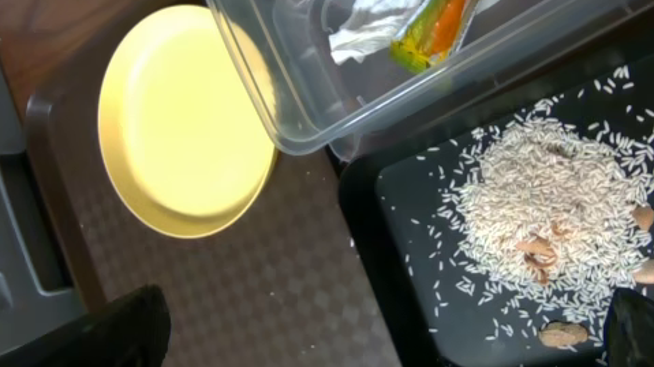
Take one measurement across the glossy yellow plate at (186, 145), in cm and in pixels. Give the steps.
Real span ≈ 18.2 cm
Opposite edges: (130, 32), (223, 228)
Apparent span = √((223 - 130)² + (228 - 32)²) = 217 px
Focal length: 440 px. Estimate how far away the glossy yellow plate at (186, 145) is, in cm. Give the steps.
Depth = focal length × real span / apparent span = 440 × 18.2 / 217 = 36.9 cm
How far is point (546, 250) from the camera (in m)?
0.274
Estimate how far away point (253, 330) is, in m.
0.360
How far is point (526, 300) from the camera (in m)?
0.282
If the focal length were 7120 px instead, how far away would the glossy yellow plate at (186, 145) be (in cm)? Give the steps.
Depth = focal length × real span / apparent span = 7120 × 18.2 / 217 = 597.2 cm
